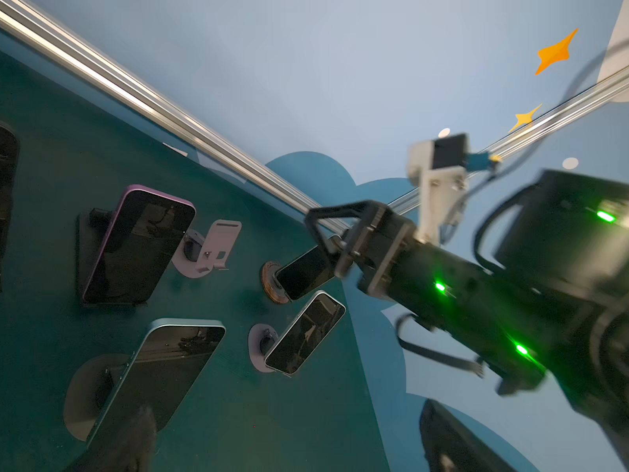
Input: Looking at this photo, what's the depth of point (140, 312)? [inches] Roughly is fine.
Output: 12 inches
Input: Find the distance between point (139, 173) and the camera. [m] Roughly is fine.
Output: 0.40 meters
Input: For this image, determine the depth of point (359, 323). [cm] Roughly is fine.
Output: 78 centimeters
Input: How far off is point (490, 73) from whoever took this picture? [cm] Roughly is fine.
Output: 55 centimeters
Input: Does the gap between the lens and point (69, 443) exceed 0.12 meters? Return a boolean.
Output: true
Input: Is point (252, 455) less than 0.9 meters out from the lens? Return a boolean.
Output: true
